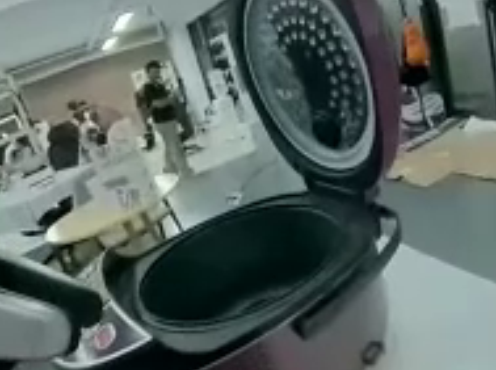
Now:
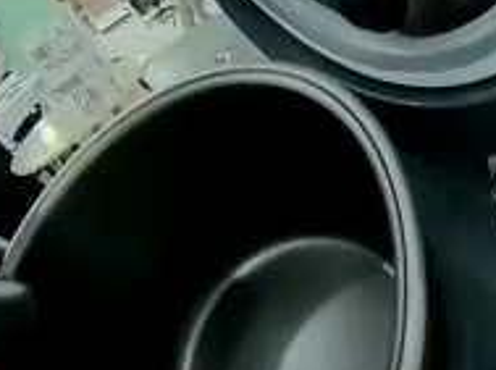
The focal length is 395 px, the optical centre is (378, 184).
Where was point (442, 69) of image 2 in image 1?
[348, 160]
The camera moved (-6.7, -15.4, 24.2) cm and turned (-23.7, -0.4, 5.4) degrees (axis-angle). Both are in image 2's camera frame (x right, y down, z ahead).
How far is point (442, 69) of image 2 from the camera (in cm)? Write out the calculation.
Match in image 1: (348, 160)
Lens distortion: small
Without the rotation = (348, 160) rotated by (23.7, 0.4, -5.4) degrees = (337, -15)
Parallax in x = 337 − 442 = -105 px
Pixels from centre = 337 − 378 = -41 px
Depth = (focal length × move right − pixels from centre × move ahead) / parallax = (395 × (-6.7) − (-41) × 24.2) / (-105) = (-2646.5 − (-992.2)) / (-105) = -1654.3 / (-105) = 15.8 cm
